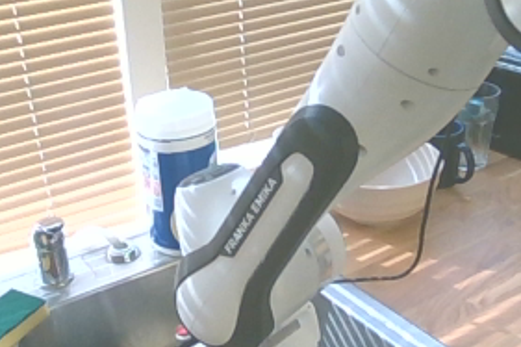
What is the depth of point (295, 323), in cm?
83.1
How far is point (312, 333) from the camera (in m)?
0.84
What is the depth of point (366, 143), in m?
0.53
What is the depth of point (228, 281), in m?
0.60
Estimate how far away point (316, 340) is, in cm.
85.0
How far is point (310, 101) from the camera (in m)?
0.55
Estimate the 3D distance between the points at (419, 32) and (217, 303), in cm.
27.2
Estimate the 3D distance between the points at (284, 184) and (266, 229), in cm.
4.2
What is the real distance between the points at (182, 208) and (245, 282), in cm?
15.7
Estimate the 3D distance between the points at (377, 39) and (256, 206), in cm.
15.6
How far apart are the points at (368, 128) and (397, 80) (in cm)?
4.0
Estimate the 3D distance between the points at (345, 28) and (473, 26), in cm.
9.7
